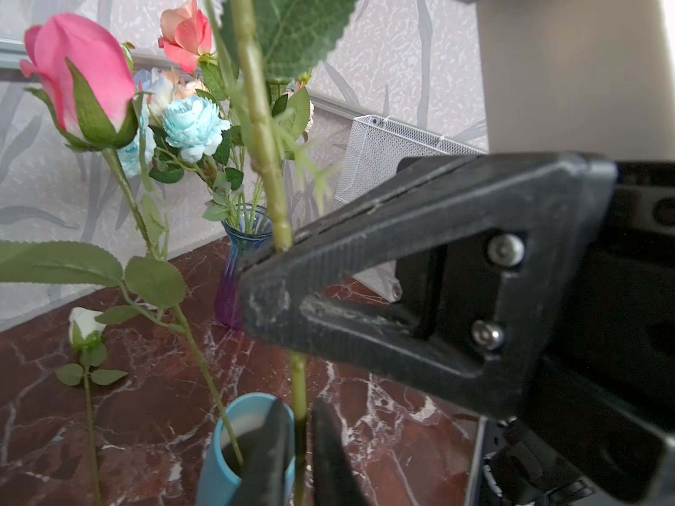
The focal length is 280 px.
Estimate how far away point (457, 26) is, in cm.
54.9
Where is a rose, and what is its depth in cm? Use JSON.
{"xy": [195, 125], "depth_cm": 30.8}
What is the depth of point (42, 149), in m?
0.446
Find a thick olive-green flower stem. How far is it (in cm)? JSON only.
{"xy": [265, 152], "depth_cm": 6.3}
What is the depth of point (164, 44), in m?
0.378
